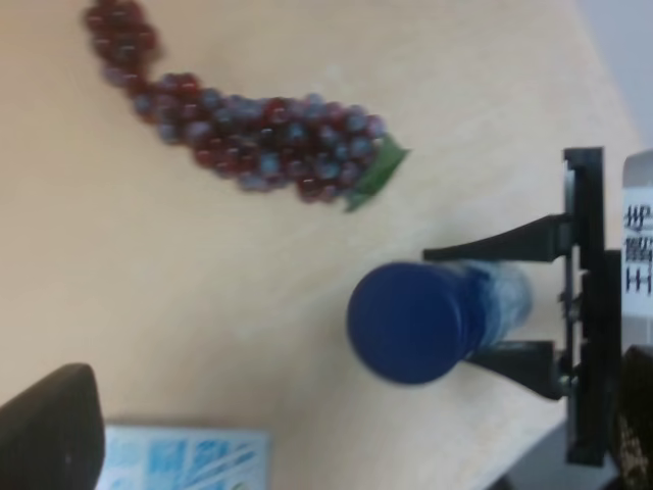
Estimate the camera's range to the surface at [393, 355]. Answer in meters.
In this image, the depth of the surface at [393, 355] is roughly 0.240 metres.
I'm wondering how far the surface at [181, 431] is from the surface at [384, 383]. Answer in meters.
The vector from the surface at [384, 383] to the surface at [181, 431] has a length of 0.187 metres.
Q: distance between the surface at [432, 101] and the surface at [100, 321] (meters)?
In the real scene, the surface at [432, 101] and the surface at [100, 321] are separated by 0.362 metres, point to point.
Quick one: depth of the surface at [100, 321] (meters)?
The range from the camera to the surface at [100, 321] is 0.398 metres.
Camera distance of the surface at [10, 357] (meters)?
From the lens, the surface at [10, 357] is about 0.368 metres away.
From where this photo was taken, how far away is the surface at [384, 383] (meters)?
The surface at [384, 383] is at a depth of 0.505 metres.
